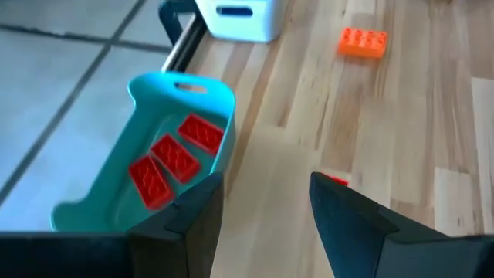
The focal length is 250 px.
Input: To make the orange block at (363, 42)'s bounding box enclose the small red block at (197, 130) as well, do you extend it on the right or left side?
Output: left
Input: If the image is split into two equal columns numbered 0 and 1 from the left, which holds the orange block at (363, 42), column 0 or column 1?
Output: column 1
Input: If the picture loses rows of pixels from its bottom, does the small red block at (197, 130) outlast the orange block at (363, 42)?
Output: no
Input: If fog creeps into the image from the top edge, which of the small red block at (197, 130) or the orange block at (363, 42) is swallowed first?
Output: the orange block
